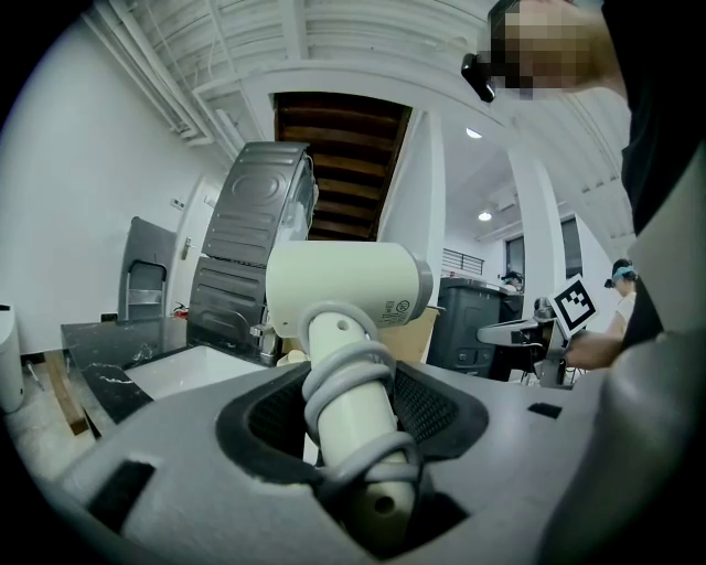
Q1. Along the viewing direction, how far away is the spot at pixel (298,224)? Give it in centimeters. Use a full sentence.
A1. The spot at pixel (298,224) appears at a camera distance of 102.8 centimeters.

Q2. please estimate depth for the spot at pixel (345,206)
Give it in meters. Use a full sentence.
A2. The z-distance from the camera to the spot at pixel (345,206) is 2.063 meters.

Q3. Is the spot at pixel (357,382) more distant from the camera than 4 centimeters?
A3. yes

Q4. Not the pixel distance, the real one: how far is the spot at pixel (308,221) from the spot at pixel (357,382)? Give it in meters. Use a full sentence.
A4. The distance separating the spot at pixel (308,221) and the spot at pixel (357,382) is roughly 1.381 meters.

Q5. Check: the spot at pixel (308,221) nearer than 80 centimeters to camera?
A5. no

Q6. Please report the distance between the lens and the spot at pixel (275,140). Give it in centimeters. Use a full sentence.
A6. Measured from the camera, the spot at pixel (275,140) is 137.2 centimeters away.

